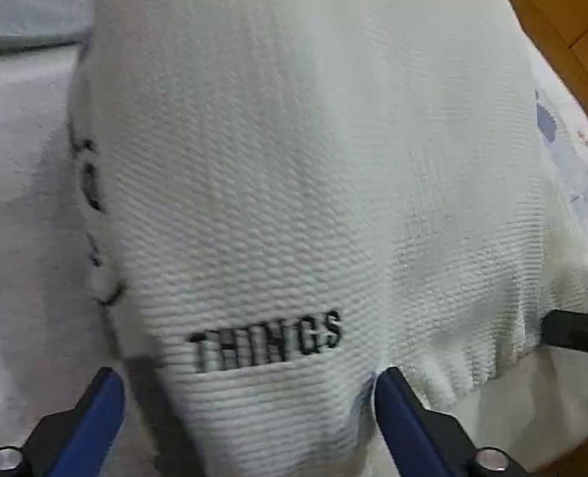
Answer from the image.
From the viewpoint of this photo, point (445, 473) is 7.3 centimeters away.
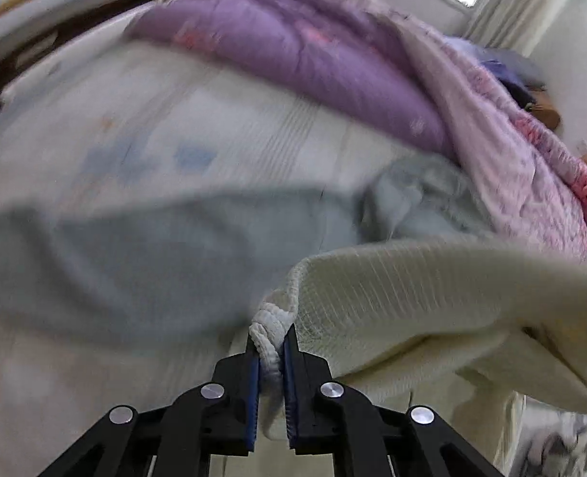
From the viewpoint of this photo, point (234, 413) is 6.9 centimeters away.
